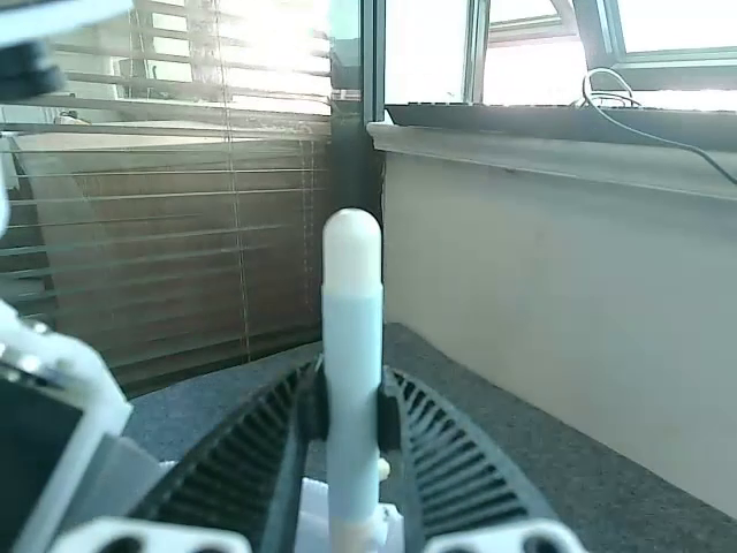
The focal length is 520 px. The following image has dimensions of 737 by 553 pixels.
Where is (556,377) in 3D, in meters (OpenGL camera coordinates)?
(0.171, -0.098, -0.510)

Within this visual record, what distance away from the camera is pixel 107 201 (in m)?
0.54

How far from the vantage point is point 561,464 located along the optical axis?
1.501ft

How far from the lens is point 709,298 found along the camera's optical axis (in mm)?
375

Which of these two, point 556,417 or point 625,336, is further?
point 556,417

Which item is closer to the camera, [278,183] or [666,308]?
[666,308]

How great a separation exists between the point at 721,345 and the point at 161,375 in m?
0.55

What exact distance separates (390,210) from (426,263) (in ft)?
0.29

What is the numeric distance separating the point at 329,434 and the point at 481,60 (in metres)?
0.68

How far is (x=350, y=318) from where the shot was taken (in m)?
0.11

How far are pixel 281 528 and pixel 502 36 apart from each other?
1.21 m

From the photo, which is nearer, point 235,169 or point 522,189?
point 522,189

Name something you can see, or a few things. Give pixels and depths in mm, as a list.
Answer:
- pen (351, 301): 112 mm

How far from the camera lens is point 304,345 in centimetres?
67.5

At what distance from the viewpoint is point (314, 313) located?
70.4 cm

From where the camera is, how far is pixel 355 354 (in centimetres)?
11.6

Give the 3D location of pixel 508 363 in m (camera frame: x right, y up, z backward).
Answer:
(0.136, -0.093, -0.560)

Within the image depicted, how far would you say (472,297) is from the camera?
22.90 inches
